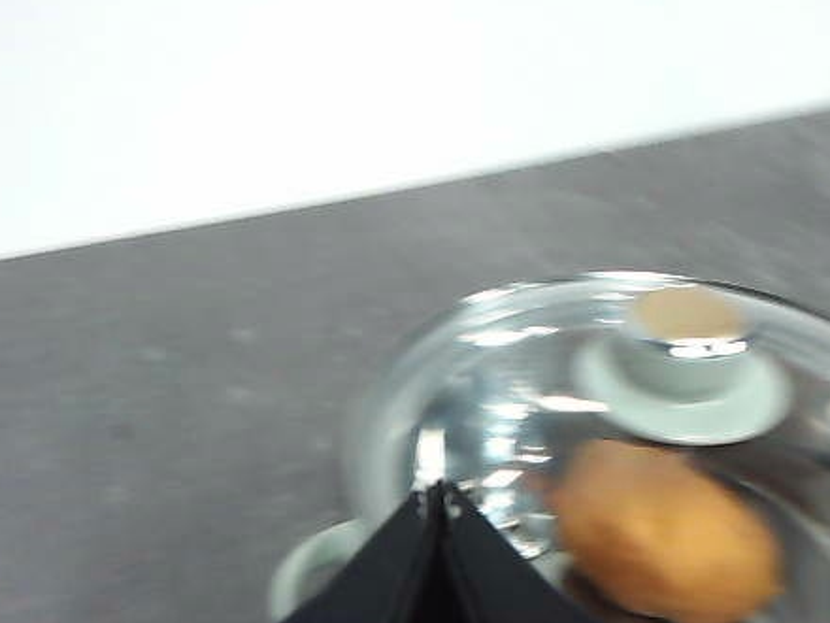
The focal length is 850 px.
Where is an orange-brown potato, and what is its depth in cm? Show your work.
Location: (664, 531)
Edge pixels: (621, 606), (709, 477)
Apparent size = sqrt((709 - 621)^2 + (606 - 477)^2) = 156 px
Real size: about 6.5 cm
Distance from the camera = focal length * real size / apparent size = 850 * 6.5 / 156 = 35.4 cm
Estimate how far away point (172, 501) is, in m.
0.493
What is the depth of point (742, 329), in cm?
28.4
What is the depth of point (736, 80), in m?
0.880
